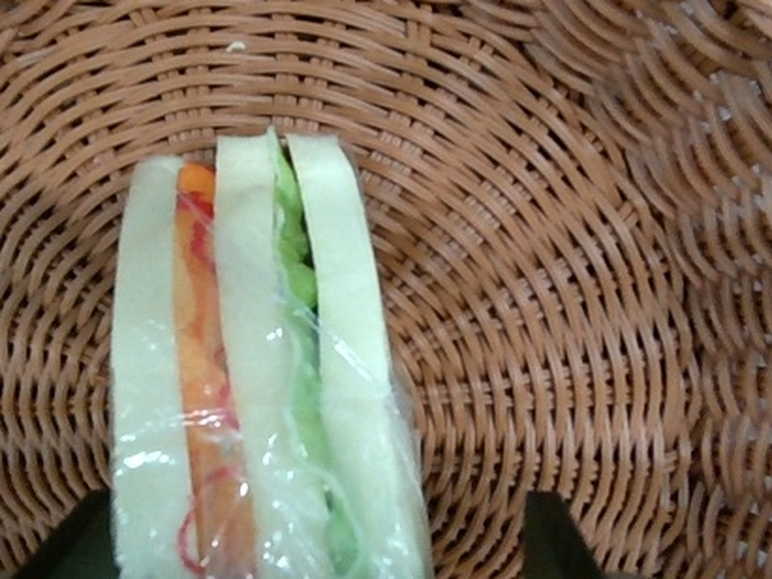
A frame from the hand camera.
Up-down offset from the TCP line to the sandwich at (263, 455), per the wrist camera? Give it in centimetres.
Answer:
It's 3.0 centimetres up.
